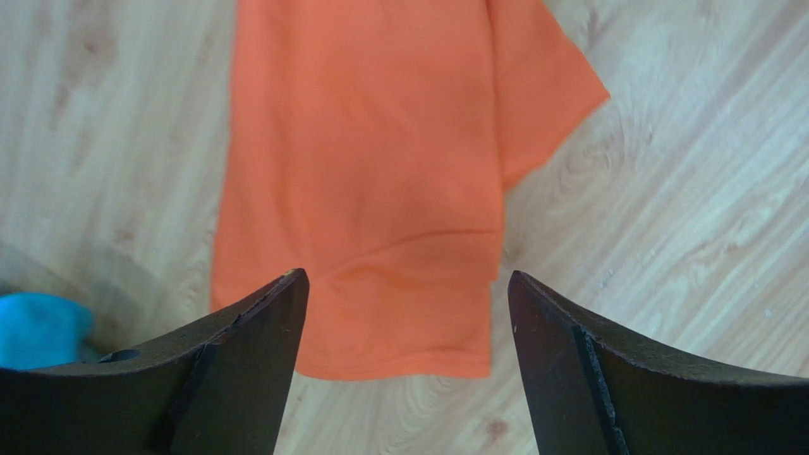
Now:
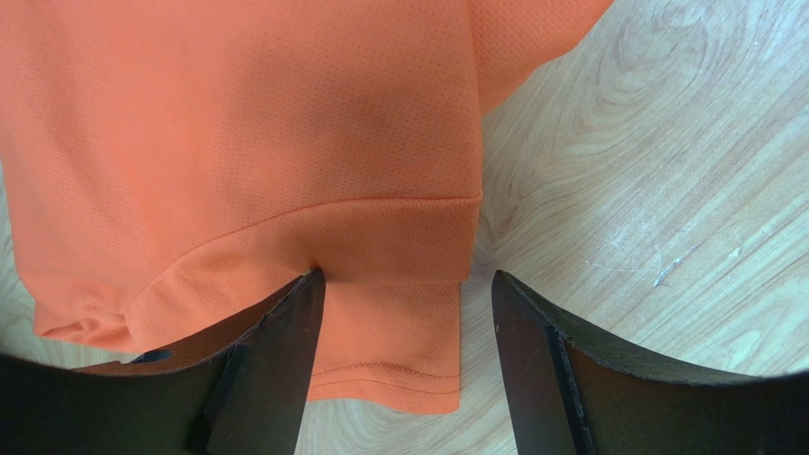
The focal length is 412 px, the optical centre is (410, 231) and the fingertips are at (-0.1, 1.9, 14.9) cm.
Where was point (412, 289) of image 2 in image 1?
[460, 292]
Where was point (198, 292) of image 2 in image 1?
[335, 293]
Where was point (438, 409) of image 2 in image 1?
[478, 375]
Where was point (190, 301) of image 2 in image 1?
[326, 301]
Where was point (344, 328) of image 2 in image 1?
[415, 323]
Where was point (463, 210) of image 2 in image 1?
[491, 239]
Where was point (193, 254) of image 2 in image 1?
[335, 270]
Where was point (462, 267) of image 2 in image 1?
[491, 276]
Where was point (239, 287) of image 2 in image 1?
[360, 291]
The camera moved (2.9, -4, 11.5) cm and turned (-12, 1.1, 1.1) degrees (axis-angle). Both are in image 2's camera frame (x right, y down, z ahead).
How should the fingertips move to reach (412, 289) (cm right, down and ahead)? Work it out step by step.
Match in image 1: (460, 292)
Lens distortion: small
With the camera's turn undone = (460, 292) rotated by (12, -1.1, -1.1) degrees = (452, 204)
Disparity in y = 204 - 289 = -85 px
Pixels from centre = 204 - 231 = -27 px
Depth = (focal length · move down - pixels from centre · move ahead) / disparity = (412 · (-4) - (-27) · 11.5) / (-85) = (-1648 - (-310.5)) / (-85) = -1337.5 / (-85) = 15.7 cm
Right of the camera = (x - centre x) · depth / focal length = (412 - 410) · 15.7 / 412 = 0.1 cm
Down from the camera = (y - centre y) · depth / focal length = (289 - 231) · 15.7 / 412 = 2.2 cm
Offset = (right, down, depth) - fingertips = (0.1, 2.2, 15.7) - (-0.1, 1.9, 14.9) = (0.2, 0.3, 0.8) cm
Between the fingers? yes
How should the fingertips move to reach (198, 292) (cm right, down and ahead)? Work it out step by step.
Match in image 1: (335, 293)
Lens distortion: small
With the camera's turn undone = (335, 293) rotated by (12, -1.1, -1.1) degrees = (328, 208)
Disparity in x = 328 - 198 = 130 px
Pixels from centre = 328 - 410 = -82 px
Depth = (focal length · move right - pixels from centre · move ahead) / disparity = (412 · 2.9 - (-82) · 11.5) / 130 = (1194.8 - (-943)) / 130 = 2137.8 / 130 = 16.4 cm
Right of the camera = (x - centre x) · depth / focal length = (198 - 410) · 16.4 / 412 = -8.4 cm
Down from the camera = (y - centre y) · depth / focal length = (292 - 231) · 16.4 / 412 = 2.4 cm
Offset = (right, down, depth) - fingertips = (-8.4, 2.4, 16.4) - (-0.1, 1.9, 14.9) = (-8.3, 0.5, 1.5) cm
Between the fingers? no
